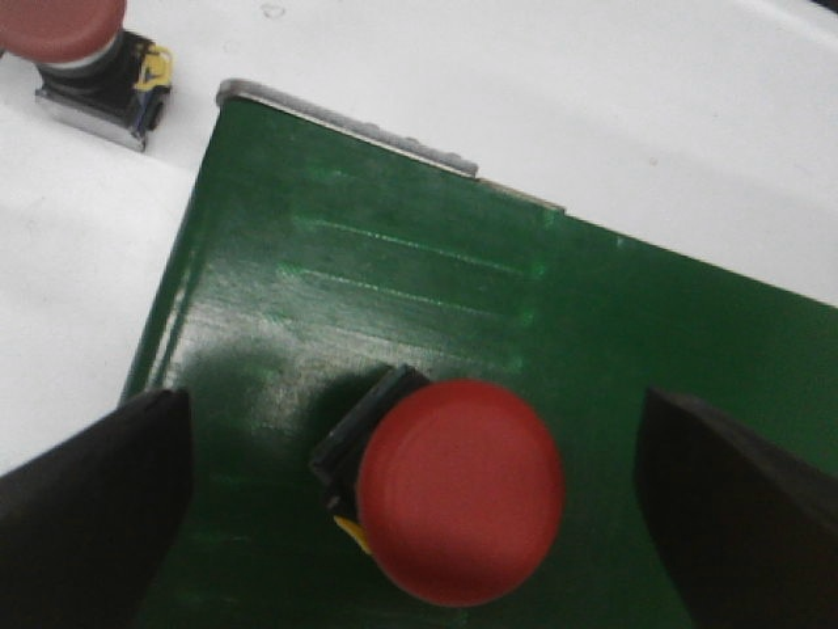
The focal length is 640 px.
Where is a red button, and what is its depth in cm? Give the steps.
Location: (461, 481)
Edge pixels: (423, 387), (498, 596)
Apparent size = √((498 − 423)² + (596 − 387)²) = 222 px
Real size ≈ 3.7 cm
Depth = focal length × real size ÷ apparent size = 640 × 3.7 ÷ 222 = 10.7 cm
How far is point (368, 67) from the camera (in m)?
0.27
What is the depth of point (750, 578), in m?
0.08
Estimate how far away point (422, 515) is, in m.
0.11
